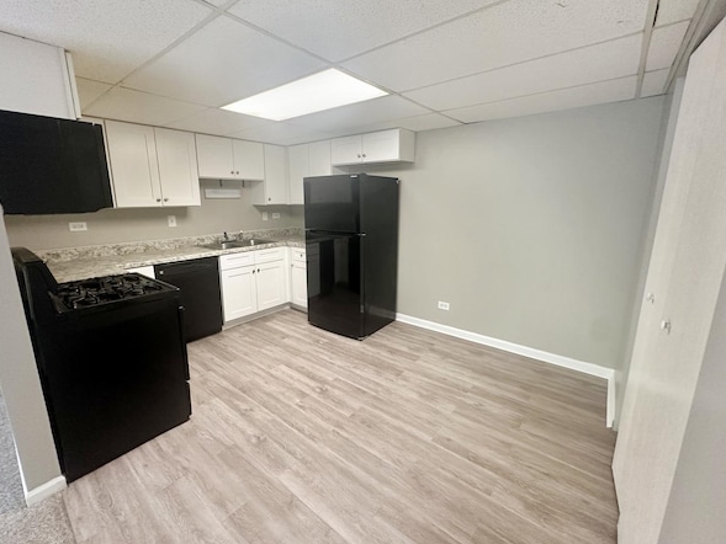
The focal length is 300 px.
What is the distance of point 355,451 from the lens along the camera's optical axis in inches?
75.1

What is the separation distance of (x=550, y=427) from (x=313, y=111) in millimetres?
3010

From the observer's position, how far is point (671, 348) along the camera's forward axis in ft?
3.53

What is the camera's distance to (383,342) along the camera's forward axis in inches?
131

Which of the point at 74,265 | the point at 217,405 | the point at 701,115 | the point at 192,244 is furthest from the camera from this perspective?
the point at 192,244

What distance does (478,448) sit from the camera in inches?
76.9

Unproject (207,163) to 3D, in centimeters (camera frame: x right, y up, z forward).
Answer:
(-182, 127, 345)

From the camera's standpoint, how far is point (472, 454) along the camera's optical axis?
190 cm

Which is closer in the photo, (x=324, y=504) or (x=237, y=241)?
(x=324, y=504)

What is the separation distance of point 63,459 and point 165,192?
8.08 feet

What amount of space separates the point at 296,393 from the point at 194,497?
0.95m

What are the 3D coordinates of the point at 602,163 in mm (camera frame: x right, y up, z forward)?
(1887, 869, 2467)

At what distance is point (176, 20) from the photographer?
120 centimetres

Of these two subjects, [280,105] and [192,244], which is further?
[192,244]

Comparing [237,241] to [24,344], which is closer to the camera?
[24,344]

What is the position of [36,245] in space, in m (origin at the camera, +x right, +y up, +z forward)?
(-2.95, 0.24, 2.63)

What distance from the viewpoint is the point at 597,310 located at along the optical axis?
2.66 m

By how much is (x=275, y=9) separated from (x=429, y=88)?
1167 mm

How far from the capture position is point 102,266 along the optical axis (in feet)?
8.54

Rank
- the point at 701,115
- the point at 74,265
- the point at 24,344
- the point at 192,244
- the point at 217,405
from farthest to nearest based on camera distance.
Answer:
1. the point at 192,244
2. the point at 74,265
3. the point at 217,405
4. the point at 24,344
5. the point at 701,115

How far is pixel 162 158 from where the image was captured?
3.08 m

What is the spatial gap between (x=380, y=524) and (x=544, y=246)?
8.16 feet

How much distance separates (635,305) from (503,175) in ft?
4.82
